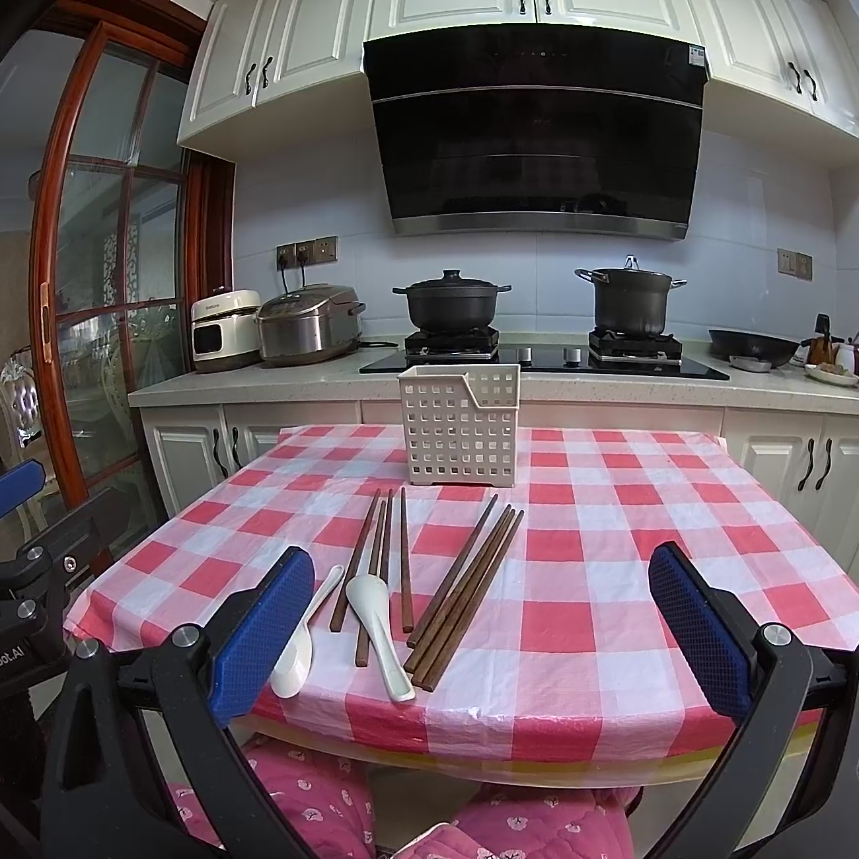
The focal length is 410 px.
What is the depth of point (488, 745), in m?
0.213
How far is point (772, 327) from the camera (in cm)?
115.8
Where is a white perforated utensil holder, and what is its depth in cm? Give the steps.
Position in the image: (459, 410)
Opposite edges: (404, 425), (517, 425)
Apparent size = 517 − 404 = 113 px
Physical size ≈ 14.1 cm
Distance = focal length × physical size / apparent size = 410 × 14.1 / 113 = 51.2 cm
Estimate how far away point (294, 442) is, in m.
0.716
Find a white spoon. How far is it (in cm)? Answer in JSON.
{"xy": [290, 672], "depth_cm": 22.7}
